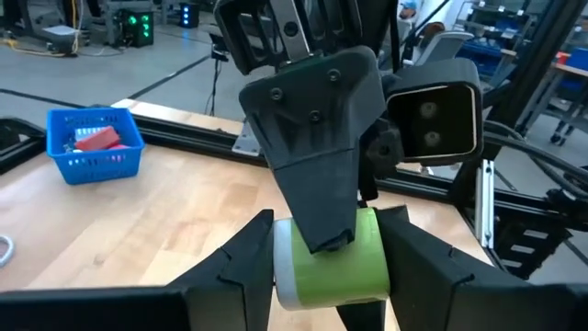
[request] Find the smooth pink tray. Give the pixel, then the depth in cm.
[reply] I can't see the smooth pink tray here.
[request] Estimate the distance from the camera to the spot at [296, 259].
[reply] About 9 centimeters from the camera.
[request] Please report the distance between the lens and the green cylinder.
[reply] Around 9 centimeters.
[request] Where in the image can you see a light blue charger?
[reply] I can't tell, because I don't see any light blue charger.
